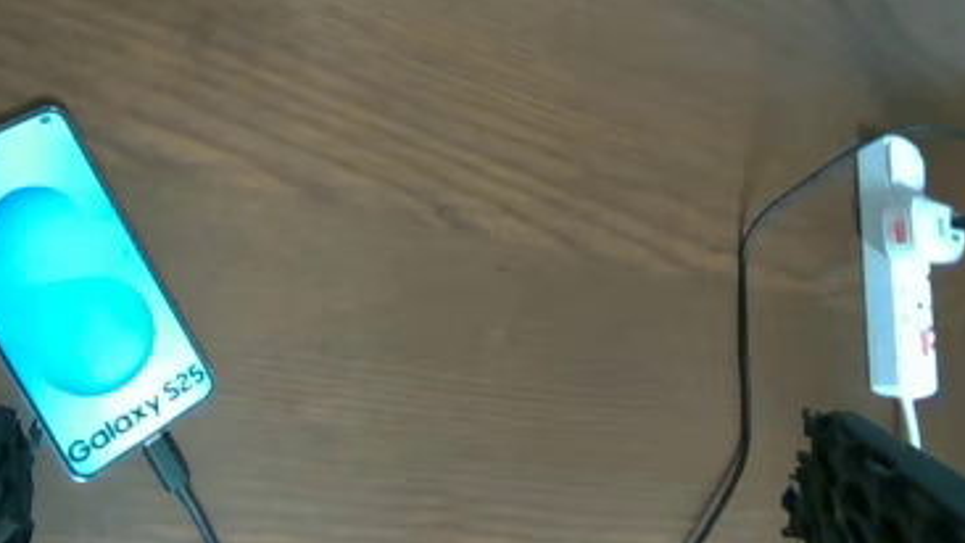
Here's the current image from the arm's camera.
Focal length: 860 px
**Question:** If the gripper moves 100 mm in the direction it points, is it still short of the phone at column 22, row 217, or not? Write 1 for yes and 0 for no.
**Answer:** 1

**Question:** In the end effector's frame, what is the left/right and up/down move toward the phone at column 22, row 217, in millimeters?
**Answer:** Left: 161 mm / down: 105 mm.

